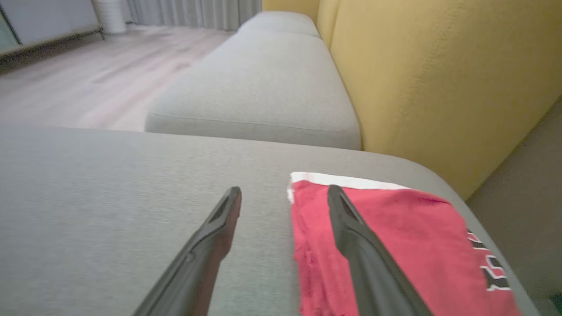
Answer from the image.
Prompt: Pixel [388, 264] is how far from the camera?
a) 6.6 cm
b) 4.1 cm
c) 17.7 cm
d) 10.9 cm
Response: a)

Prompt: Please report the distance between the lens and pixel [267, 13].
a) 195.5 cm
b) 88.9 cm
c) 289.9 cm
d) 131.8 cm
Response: a)

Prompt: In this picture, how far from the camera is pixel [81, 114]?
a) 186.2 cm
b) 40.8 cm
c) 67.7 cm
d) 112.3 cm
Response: d)

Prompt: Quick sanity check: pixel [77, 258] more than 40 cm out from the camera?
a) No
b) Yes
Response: a)

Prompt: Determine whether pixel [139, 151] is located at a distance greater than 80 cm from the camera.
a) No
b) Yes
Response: a)

